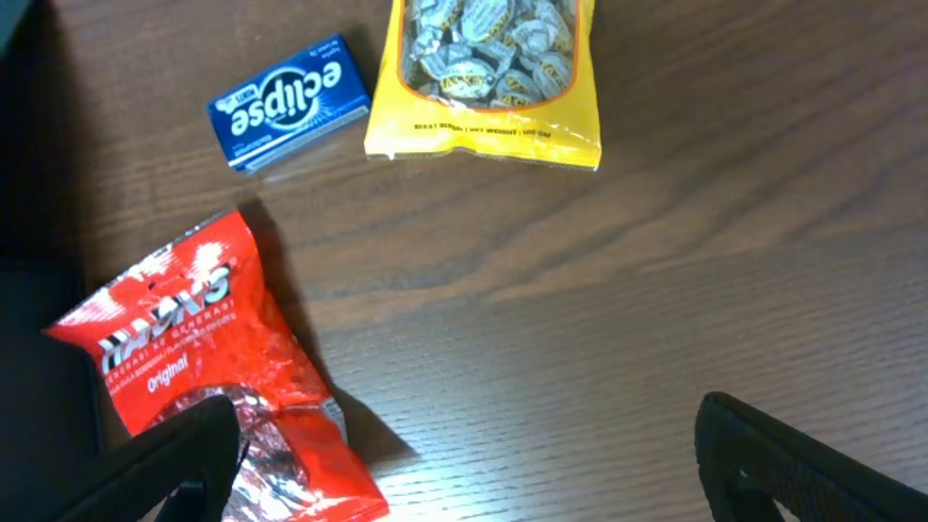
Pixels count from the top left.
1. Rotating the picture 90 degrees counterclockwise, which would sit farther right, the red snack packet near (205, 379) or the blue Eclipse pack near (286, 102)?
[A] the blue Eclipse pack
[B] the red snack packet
[B] the red snack packet
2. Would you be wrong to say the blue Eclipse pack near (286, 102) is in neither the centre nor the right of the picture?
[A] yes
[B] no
[B] no
